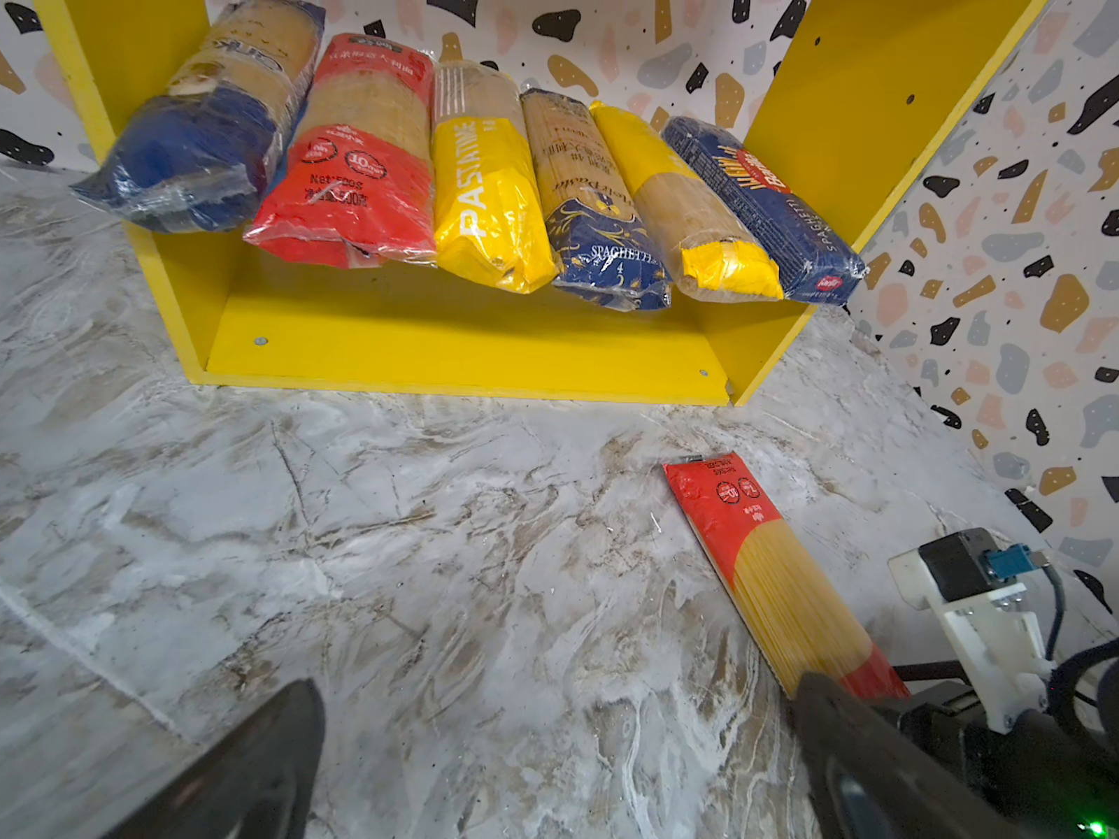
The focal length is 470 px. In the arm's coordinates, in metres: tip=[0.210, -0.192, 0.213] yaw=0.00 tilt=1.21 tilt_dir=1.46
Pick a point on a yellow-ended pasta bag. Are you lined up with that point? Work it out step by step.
Yellow-ended pasta bag: pixel (718, 263)
Where the gripper would land if it went straight down: (440, 824)
Error right in the image ≈ 0.123 m
Error up in the image ≈ 0.275 m
Image right, in the arm's axes = (cos(yaw), sin(yaw)) = (cos(0.00), sin(0.00)) = (1.000, 0.000)
Image up, in the arm's axes = (-sin(yaw), cos(yaw)) = (0.000, 1.000)
Move = error right * image right + error up * image up = 0.123 * (1.000, 0.000) + 0.275 * (0.000, 1.000) = (0.123, 0.275) m
Goal = tip + move = (0.210, -0.192) + (0.123, 0.275) = (0.333, 0.083) m
Distance to move = sqrt(0.123^2 + 0.275^2) = 0.301 m
Lined up (within 0.02 m)? 0.301 >= 0.02, so no
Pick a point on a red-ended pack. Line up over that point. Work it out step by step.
Red-ended pack: pixel (345, 214)
Where the gripper would land if it went straight down: (440, 824)
Error right in the image ≈ -0.101 m
Error up in the image ≈ 0.213 m
Image right, in the arm's axes = (cos(yaw), sin(yaw)) = (cos(0.00), sin(0.00)) = (1.000, 0.000)
Image up, in the arm's axes = (-sin(yaw), cos(yaw)) = (0.000, 1.000)
Move = error right * image right + error up * image up = -0.101 * (1.000, 0.000) + 0.213 * (0.000, 1.000) = (-0.101, 0.213) m
Goal = tip + move = (0.210, -0.192) + (-0.101, 0.213) = (0.109, 0.021) m
Distance to move = sqrt((-0.101)^2 + 0.213^2) = 0.236 m
Already lined up (within 0.02 m)? 0.236 >= 0.02, so no
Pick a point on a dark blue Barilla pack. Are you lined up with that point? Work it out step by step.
Dark blue Barilla pack: pixel (820, 266)
Where the gripper would land if it went straight down: (440, 824)
Error right in the image ≈ 0.213 m
Error up in the image ≈ 0.303 m
Image right, in the arm's axes = (cos(yaw), sin(yaw)) = (cos(0.00), sin(0.00)) = (1.000, 0.000)
Image up, in the arm's axes = (-sin(yaw), cos(yaw)) = (0.000, 1.000)
Move = error right * image right + error up * image up = 0.213 * (1.000, 0.000) + 0.303 * (0.000, 1.000) = (0.213, 0.303) m
Goal = tip + move = (0.210, -0.192) + (0.213, 0.303) = (0.423, 0.111) m
Distance to move = sqrt(0.213^2 + 0.303^2) = 0.370 m
Lined up (within 0.02 m)? 0.370 >= 0.02, so no
